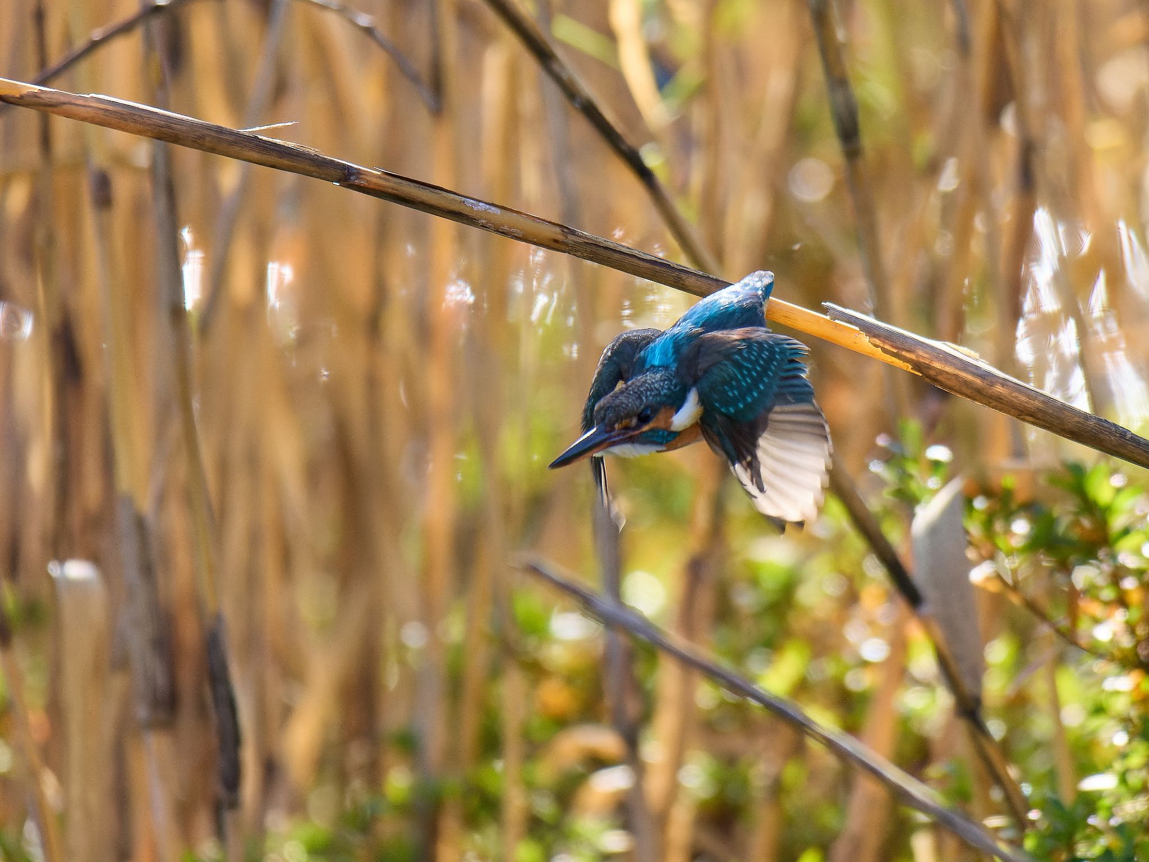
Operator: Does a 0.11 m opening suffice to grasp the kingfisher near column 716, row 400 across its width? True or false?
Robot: true
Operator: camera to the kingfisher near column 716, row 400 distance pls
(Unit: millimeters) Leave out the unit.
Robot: 512
